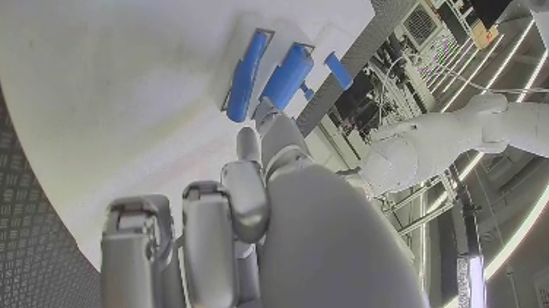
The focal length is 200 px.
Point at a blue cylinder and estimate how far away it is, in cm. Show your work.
Location: (286, 79)
Endpoints: (278, 68), (301, 83)
Span in pixels = √((301 - 278)² + (83 - 68)²) = 27 px
Real span ≈ 2.0 cm
Distance = focal length · real span / span in pixels = 200 · 2.0 / 27 = 14.8 cm
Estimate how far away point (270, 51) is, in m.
0.13
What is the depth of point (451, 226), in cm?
200.7
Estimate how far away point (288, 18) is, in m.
0.13
